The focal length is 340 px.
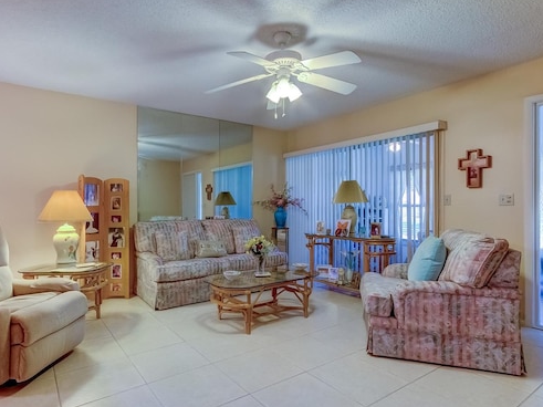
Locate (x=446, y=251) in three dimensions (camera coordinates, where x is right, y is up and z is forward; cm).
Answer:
(146, -40, 295)

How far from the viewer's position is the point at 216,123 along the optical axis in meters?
5.10

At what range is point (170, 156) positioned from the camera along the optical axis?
4.69 metres

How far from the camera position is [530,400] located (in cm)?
205

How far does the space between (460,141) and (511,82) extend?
674mm

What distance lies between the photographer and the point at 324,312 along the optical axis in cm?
360

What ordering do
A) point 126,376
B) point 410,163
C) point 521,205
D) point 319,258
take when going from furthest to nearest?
point 319,258 → point 410,163 → point 521,205 → point 126,376

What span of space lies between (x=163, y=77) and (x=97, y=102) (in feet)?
4.00

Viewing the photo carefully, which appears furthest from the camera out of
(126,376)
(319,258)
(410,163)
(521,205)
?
(319,258)

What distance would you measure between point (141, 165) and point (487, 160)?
159 inches

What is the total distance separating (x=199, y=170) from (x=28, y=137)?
2.17m

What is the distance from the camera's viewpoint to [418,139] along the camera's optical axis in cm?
412

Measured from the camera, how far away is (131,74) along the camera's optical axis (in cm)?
329

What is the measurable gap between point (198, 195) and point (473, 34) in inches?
144

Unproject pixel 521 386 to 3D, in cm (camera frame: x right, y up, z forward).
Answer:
(154, -113, 221)

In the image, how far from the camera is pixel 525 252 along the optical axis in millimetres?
3316

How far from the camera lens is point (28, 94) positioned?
354 cm

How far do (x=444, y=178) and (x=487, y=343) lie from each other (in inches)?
80.1

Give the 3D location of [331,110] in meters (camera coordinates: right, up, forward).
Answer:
(0.81, 1.29, 4.72)

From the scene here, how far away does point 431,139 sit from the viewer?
13.1 feet

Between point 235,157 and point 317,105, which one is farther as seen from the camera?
point 235,157

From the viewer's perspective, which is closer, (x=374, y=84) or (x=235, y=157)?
(x=374, y=84)

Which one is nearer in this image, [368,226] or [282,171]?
[368,226]
